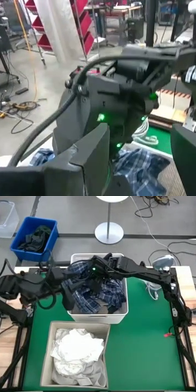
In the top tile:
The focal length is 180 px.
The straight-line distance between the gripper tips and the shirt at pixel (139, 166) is 33 cm.
